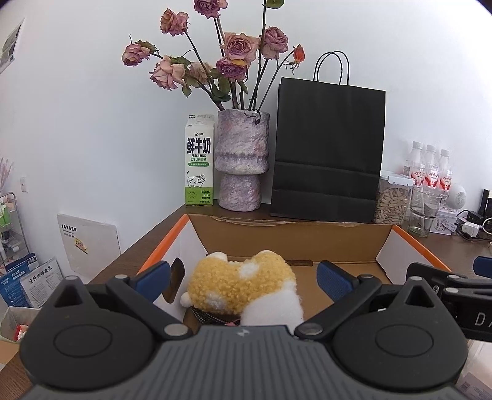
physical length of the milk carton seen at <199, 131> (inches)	9
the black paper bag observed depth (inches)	19
